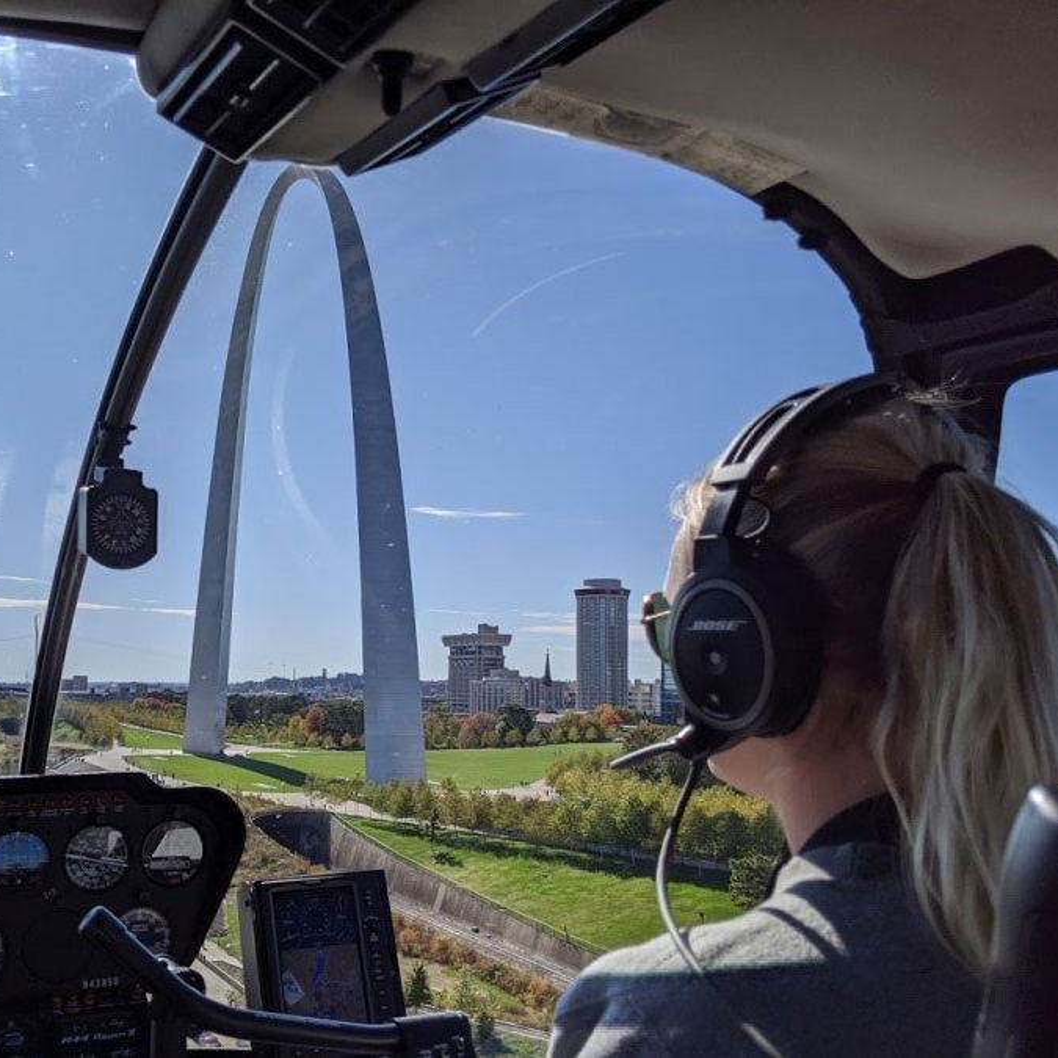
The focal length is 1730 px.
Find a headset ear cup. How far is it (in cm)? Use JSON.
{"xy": [745, 649], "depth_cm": 92.8}
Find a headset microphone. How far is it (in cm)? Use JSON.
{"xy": [673, 745], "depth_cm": 100.0}
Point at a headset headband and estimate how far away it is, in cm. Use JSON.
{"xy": [767, 450], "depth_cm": 94.4}
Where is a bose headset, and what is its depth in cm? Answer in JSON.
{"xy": [753, 585], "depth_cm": 93.1}
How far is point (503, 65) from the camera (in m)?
1.31
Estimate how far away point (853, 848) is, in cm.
88.1
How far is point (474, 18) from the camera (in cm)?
125.3
